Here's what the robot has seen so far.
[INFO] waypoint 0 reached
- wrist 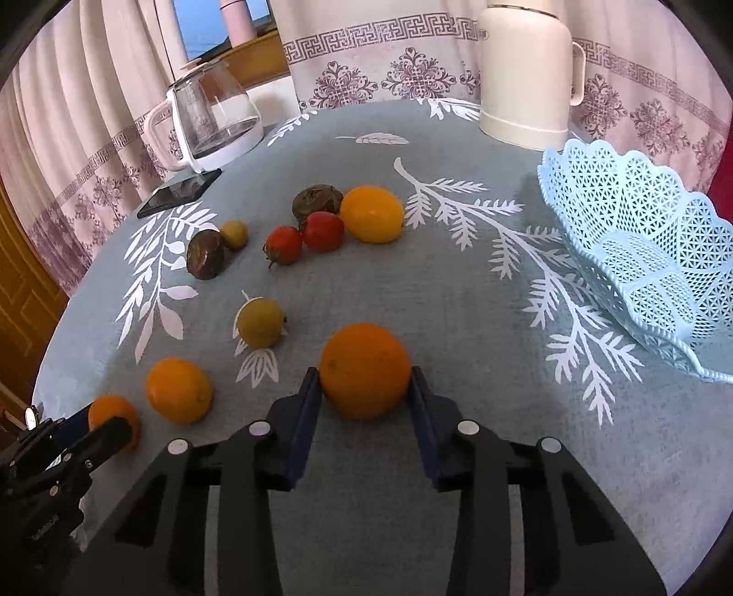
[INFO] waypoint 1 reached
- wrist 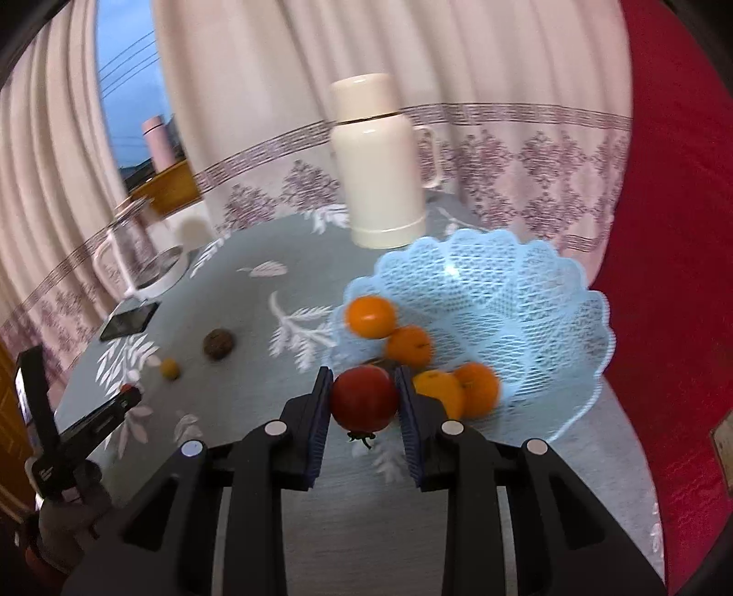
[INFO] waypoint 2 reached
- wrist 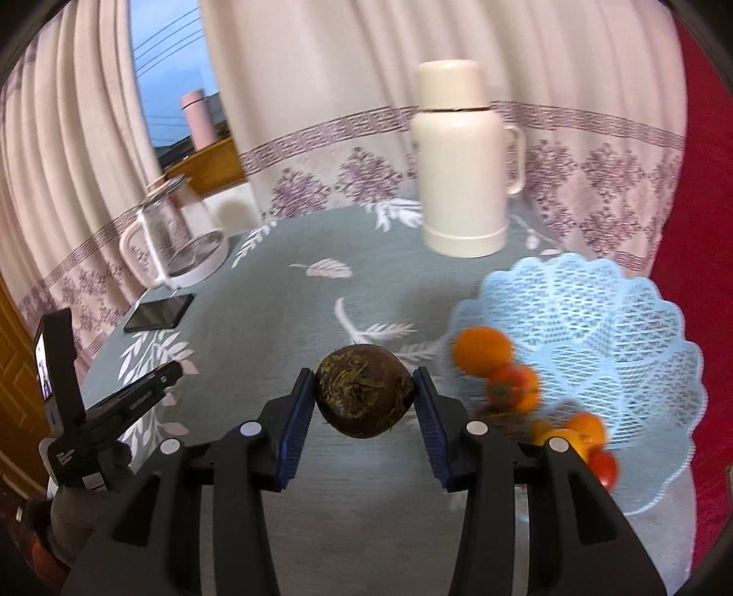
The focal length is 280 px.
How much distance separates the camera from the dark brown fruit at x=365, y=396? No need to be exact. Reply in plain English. 10 centimetres from the camera.
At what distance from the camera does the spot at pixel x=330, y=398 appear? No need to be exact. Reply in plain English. Roughly 11 centimetres.
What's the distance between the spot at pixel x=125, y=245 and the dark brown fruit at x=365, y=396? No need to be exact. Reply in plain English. Just about 50 centimetres.
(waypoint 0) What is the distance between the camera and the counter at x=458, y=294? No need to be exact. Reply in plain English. About 15 centimetres from the camera.
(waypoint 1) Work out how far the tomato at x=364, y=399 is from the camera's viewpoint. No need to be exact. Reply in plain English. The camera is 11 centimetres from the tomato at x=364, y=399.
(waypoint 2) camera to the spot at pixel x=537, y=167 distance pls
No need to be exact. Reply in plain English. Depth: 44 centimetres.
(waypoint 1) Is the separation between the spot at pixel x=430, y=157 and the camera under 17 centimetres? No.
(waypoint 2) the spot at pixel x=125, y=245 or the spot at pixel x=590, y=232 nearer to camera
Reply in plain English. Going with the spot at pixel x=125, y=245.
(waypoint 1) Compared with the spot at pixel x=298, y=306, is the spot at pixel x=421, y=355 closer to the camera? Yes.
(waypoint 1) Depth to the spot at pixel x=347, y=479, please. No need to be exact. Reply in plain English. About 17 centimetres from the camera.
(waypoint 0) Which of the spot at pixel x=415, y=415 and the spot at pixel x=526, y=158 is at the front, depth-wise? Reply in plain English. The spot at pixel x=415, y=415, I think.
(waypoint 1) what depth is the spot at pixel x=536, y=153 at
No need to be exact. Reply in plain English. About 52 centimetres from the camera.
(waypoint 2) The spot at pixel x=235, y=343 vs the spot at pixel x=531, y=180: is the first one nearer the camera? Yes.
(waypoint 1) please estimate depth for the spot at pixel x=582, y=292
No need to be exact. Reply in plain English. It's roughly 18 centimetres from the lens.
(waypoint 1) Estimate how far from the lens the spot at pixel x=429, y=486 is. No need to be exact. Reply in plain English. 6 centimetres or so.
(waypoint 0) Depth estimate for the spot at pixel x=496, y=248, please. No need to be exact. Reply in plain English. The camera is 17 centimetres from the spot at pixel x=496, y=248.
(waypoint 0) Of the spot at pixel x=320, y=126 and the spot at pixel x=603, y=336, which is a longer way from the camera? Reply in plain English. Probably the spot at pixel x=320, y=126.
